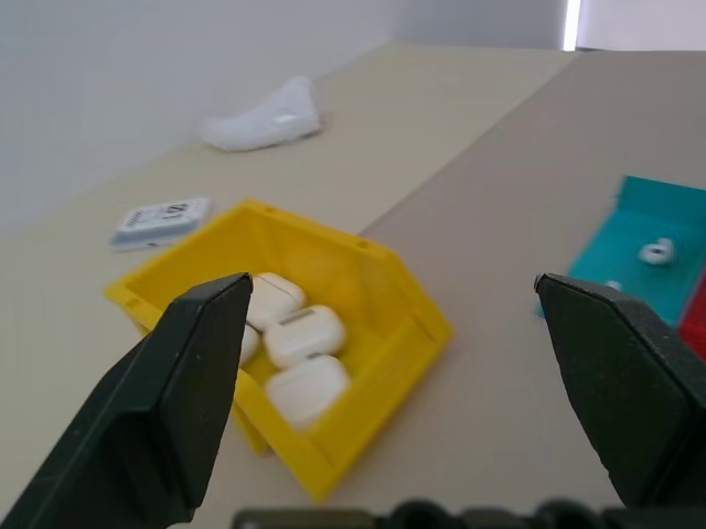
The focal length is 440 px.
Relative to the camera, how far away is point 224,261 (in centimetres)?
30.8

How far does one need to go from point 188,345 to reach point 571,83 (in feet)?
2.181

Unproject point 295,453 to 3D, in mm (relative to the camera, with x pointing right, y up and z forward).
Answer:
(-25, -81, 185)

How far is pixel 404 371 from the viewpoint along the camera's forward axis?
0.737 feet

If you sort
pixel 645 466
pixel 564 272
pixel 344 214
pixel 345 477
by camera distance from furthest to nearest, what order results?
pixel 344 214 > pixel 564 272 > pixel 345 477 > pixel 645 466

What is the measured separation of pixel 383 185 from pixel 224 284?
0.374 meters

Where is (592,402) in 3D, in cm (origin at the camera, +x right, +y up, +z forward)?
(4.4, -2.5, 8.0)

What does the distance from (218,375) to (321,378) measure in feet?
0.550

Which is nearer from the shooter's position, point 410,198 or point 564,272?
point 564,272

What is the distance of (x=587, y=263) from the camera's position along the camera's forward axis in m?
0.302

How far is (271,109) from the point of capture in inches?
22.52

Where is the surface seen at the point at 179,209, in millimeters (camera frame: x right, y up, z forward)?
(-185, 59, 455)

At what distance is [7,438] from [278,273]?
0.200 metres

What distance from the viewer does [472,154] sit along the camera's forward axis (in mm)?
467

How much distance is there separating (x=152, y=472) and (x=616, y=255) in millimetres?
323

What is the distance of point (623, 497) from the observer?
71 mm

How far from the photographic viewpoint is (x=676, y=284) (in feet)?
0.886

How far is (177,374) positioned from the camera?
0.063m

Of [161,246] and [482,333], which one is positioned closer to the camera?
[482,333]

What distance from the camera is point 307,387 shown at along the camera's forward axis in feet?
0.779

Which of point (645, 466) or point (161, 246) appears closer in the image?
point (645, 466)

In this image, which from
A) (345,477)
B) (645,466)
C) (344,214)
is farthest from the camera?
(344,214)

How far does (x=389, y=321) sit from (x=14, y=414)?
25.8 cm
